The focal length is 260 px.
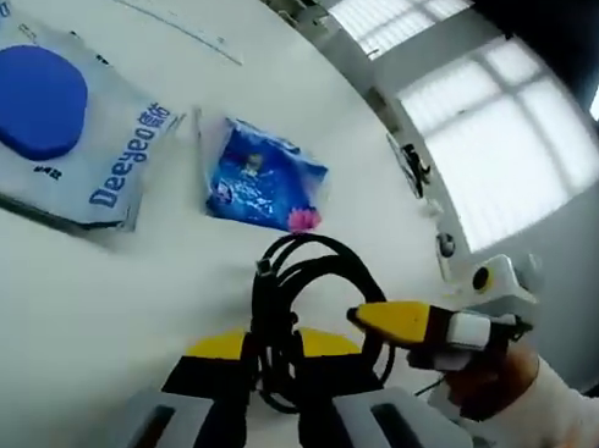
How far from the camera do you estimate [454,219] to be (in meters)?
1.909

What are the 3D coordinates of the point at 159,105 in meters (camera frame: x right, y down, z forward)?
(-0.094, -0.081, 0.144)

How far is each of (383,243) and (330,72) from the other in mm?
673

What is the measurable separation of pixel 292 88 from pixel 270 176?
10.21 inches

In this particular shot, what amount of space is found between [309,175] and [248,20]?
0.437 meters

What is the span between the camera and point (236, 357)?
8.3cm

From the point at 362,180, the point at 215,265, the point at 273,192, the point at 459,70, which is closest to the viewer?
the point at 215,265

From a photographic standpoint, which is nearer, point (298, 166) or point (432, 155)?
point (298, 166)

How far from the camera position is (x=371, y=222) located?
1.401ft

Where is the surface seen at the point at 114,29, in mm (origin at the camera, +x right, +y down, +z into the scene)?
(-168, -183, 141)

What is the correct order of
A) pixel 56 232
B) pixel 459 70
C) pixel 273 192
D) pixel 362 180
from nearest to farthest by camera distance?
pixel 56 232 → pixel 273 192 → pixel 362 180 → pixel 459 70

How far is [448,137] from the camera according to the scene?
2037 mm

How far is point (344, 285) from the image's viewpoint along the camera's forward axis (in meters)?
0.277

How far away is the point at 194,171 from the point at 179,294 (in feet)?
0.294

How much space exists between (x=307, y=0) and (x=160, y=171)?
350.7 centimetres

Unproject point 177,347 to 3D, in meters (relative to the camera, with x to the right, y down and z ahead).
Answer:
(-0.063, 0.067, 0.115)

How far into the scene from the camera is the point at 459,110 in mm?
1972

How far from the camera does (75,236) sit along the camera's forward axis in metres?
0.091

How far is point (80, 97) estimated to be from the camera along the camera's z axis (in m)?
0.098

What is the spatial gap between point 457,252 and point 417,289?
5.473ft

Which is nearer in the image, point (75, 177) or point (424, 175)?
point (75, 177)

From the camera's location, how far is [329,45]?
4.316 feet
